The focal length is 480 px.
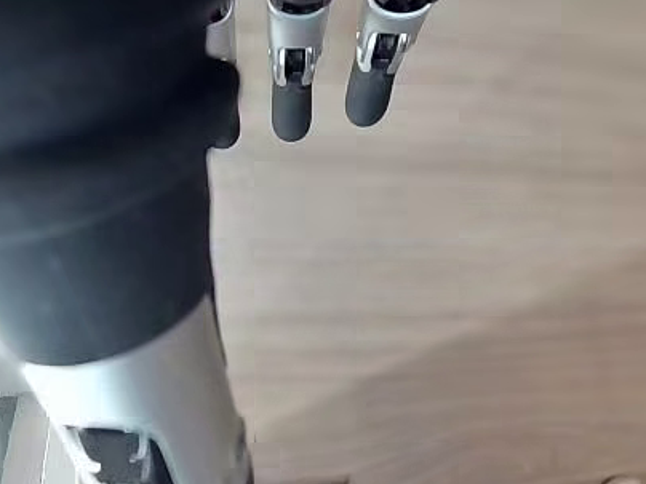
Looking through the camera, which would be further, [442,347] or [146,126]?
[442,347]

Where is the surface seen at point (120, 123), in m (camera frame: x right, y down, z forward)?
(-0.019, -0.011, 0.042)

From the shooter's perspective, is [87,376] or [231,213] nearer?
[87,376]

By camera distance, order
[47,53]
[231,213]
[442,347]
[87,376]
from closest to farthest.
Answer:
[47,53] < [87,376] < [231,213] < [442,347]

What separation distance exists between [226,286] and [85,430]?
14.2cm

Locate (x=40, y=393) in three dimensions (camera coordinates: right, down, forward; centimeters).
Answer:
(-3.8, 2.0, 6.0)

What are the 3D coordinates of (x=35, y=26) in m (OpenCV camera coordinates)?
(-0.022, -0.017, 0.035)

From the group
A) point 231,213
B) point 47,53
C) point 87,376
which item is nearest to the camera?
point 47,53

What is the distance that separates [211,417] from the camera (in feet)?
0.23

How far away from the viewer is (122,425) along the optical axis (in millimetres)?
62

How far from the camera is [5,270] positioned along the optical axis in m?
0.04

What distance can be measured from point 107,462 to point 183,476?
1.2 cm

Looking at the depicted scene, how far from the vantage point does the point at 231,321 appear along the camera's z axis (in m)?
0.21

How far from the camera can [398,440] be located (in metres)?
0.29

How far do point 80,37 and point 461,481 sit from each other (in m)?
0.36

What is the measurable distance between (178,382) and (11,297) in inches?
0.96

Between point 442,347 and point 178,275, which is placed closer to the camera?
point 178,275

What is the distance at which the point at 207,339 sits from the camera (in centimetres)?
6.6

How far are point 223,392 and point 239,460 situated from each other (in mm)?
16

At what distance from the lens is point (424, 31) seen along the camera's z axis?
0.563ft

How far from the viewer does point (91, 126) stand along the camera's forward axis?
0.132 feet

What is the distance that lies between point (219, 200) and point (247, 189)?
1.1 centimetres

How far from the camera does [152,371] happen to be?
0.195ft
